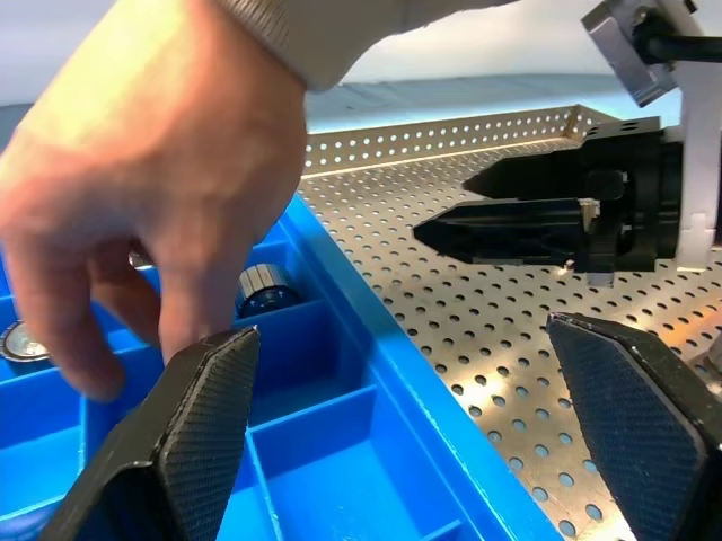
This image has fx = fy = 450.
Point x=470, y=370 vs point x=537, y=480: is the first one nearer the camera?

no

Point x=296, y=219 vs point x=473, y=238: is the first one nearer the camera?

no

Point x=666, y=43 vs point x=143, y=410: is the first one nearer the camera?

no

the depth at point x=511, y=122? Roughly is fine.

about 50 cm

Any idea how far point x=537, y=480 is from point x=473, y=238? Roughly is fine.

about 11 cm

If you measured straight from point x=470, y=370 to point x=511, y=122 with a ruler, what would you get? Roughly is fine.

about 36 cm

